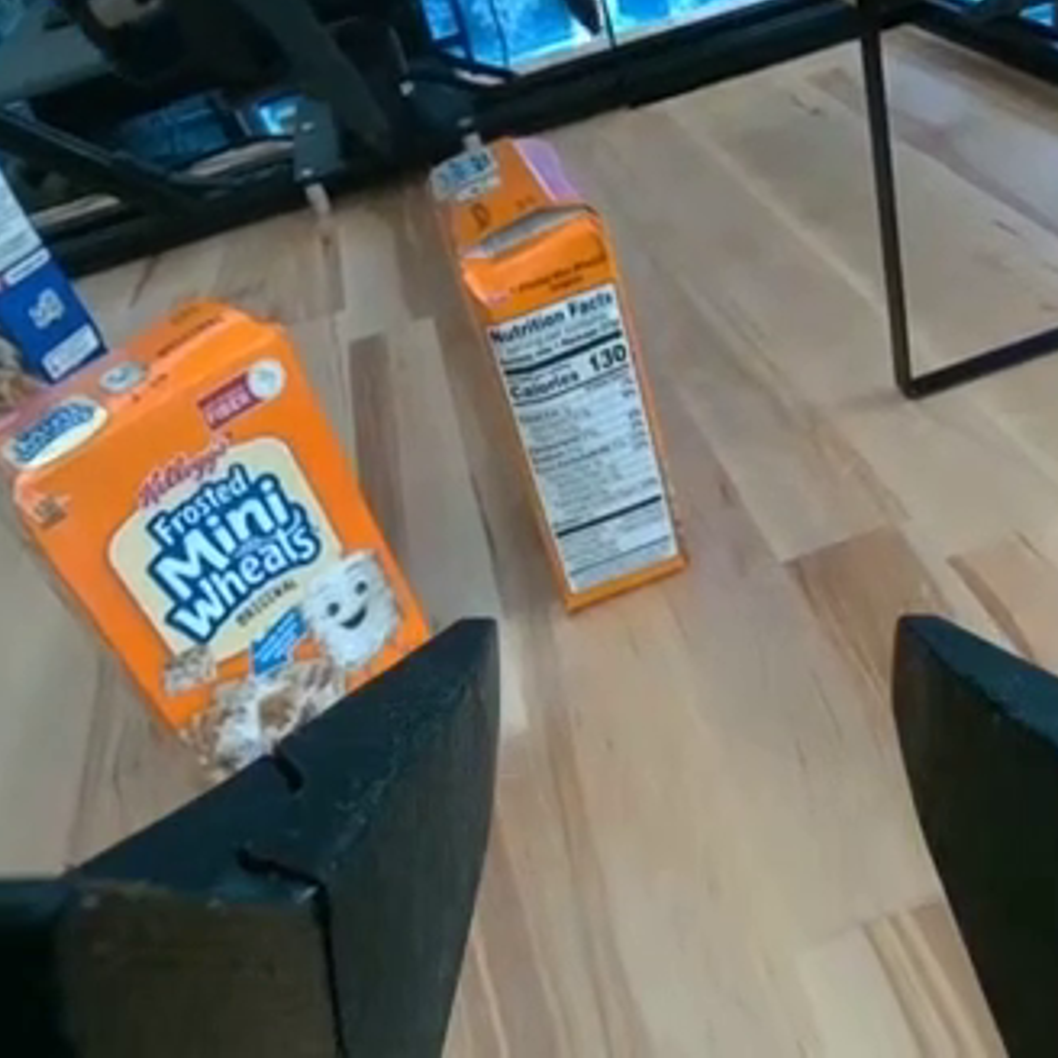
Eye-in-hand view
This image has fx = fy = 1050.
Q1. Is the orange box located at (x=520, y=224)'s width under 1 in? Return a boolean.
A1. false

